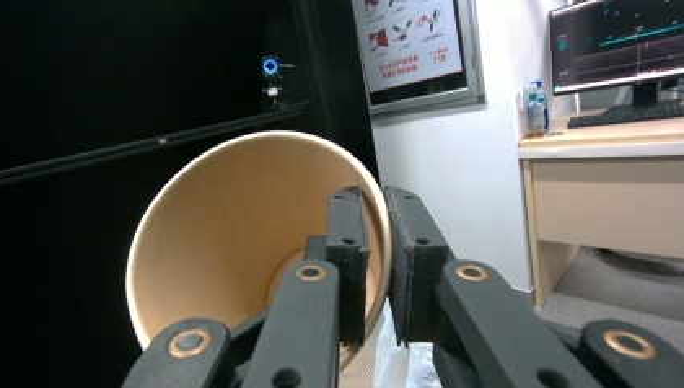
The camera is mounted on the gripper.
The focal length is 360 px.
Prompt: distance from camera to the cup at 233,235?
Response: 0.18 m, roughly.

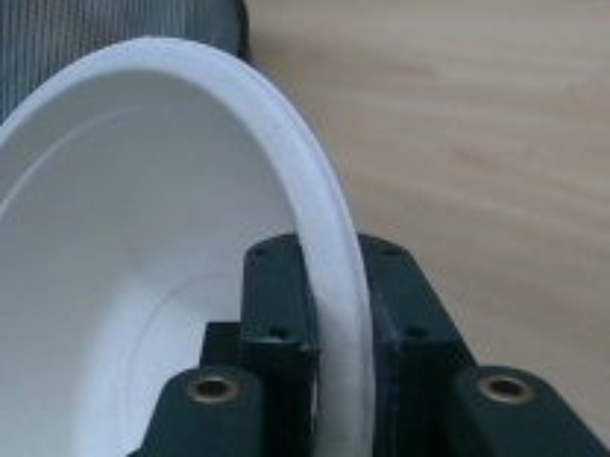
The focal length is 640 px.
Prompt: distance from camera to the bowl at 89,335?
Response: 0.20 m, roughly.

